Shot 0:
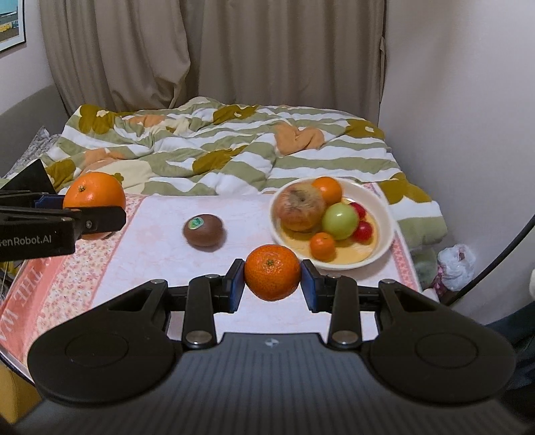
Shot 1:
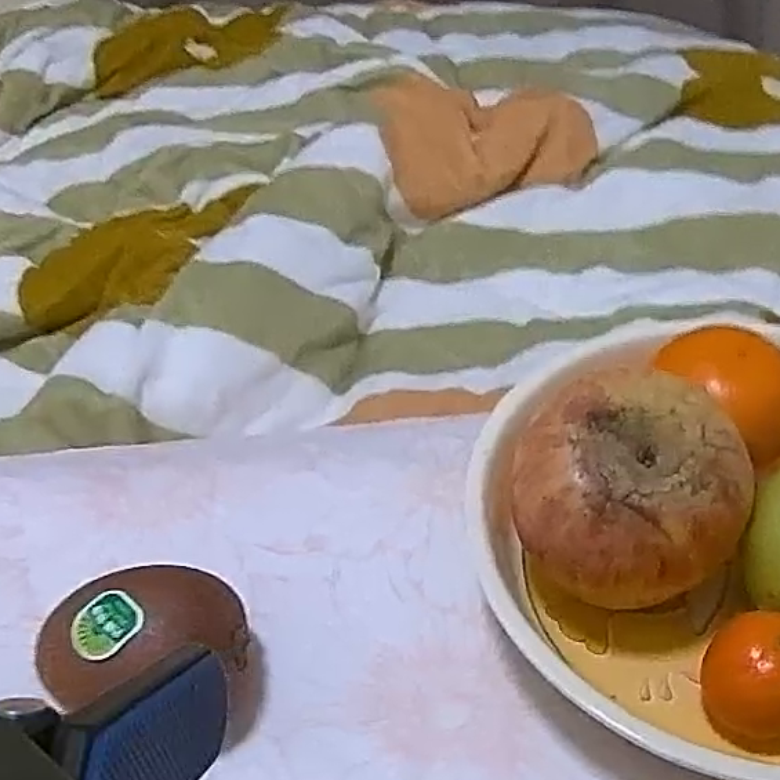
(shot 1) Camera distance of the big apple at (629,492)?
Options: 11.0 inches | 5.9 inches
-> 11.0 inches
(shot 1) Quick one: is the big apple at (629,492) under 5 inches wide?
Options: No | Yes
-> Yes
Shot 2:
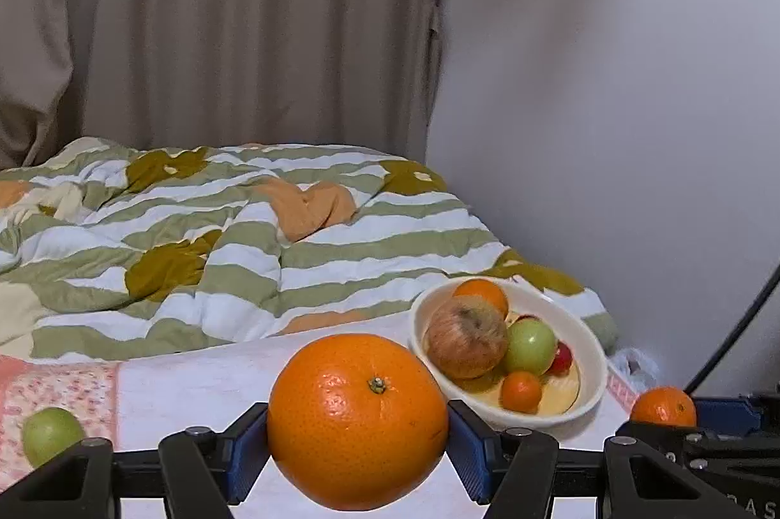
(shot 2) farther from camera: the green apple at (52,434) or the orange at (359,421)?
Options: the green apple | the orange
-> the green apple
